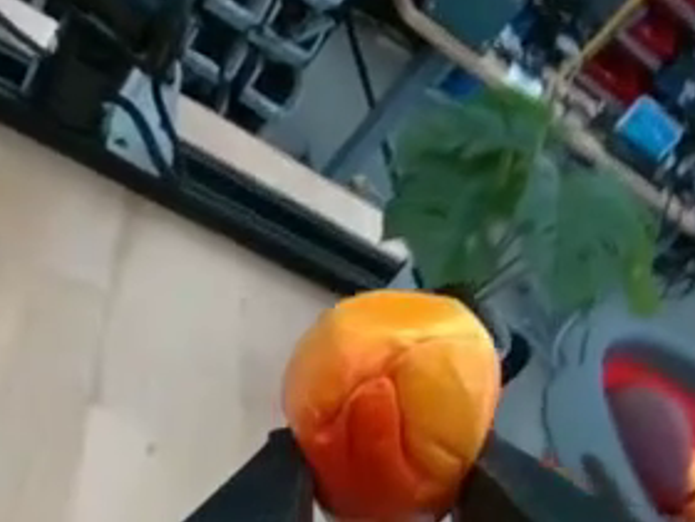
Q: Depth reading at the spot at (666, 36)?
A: 508.6 centimeters
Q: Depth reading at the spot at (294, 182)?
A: 72.3 centimeters
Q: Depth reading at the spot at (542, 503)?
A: 8.0 centimeters
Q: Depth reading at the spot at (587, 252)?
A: 48.2 centimeters
